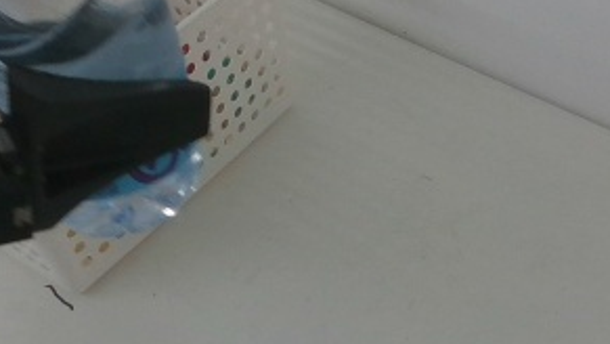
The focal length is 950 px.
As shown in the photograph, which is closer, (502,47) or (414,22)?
(502,47)

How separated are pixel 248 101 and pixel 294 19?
0.15m

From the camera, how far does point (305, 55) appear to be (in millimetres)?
792

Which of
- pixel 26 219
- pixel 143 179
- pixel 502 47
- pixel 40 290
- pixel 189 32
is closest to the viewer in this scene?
pixel 26 219

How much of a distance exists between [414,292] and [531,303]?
75 millimetres

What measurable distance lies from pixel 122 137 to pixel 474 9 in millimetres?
461

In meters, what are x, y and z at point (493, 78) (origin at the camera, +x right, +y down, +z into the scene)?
(0.148, -0.073, 0.745)

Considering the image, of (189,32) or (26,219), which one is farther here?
(189,32)

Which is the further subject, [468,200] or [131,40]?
[468,200]

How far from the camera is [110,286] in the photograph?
25.76 inches

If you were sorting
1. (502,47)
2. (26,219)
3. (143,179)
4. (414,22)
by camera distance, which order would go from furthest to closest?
(414,22) > (502,47) > (143,179) > (26,219)

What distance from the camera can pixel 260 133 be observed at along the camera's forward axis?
0.73 m

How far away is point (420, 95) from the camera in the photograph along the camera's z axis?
738 mm

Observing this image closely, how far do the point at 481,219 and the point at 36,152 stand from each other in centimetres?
40.4

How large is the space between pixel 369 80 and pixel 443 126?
80mm

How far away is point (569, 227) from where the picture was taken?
2.064 ft

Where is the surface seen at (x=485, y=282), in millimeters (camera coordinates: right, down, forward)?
(117, 71, 609)

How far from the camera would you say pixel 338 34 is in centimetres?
80.2

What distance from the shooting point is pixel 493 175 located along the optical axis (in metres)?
0.67

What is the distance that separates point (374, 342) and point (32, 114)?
345 millimetres

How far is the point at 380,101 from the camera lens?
29.09 inches

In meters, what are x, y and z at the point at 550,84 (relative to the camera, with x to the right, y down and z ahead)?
(0.187, -0.066, 0.718)

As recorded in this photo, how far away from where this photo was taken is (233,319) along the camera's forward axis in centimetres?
61.9
